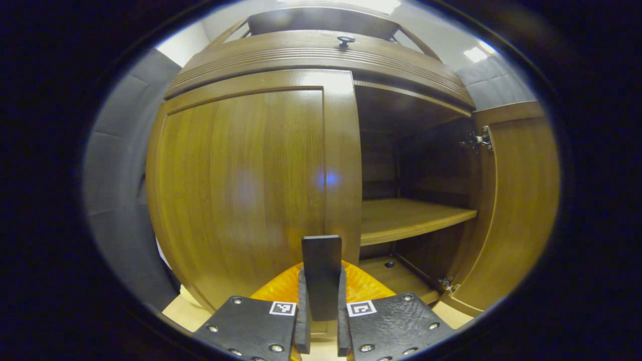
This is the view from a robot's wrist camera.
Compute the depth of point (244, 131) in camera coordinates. ~6.3 inches.
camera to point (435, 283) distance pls ~10.2 inches.
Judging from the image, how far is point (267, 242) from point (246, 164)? ~4.0 inches.
